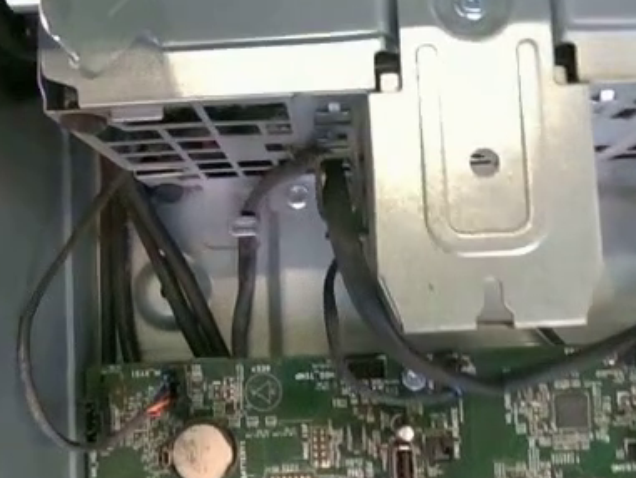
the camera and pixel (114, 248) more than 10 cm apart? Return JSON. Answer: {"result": true}
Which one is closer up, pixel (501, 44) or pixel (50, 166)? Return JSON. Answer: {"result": "pixel (501, 44)"}
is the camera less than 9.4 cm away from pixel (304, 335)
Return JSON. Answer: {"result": false}
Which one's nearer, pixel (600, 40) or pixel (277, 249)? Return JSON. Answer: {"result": "pixel (600, 40)"}
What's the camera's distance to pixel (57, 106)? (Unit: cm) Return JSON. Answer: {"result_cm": 15.2}
